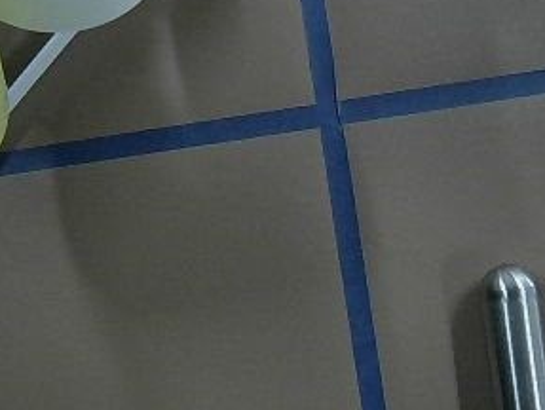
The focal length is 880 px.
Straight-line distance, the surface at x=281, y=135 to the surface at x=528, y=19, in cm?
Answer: 11
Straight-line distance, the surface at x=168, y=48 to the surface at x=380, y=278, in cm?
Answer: 13
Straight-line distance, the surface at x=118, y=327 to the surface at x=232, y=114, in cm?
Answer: 10
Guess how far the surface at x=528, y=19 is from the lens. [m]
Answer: 0.35
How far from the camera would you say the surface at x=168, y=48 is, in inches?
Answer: 14
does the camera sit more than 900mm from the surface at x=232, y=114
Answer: No
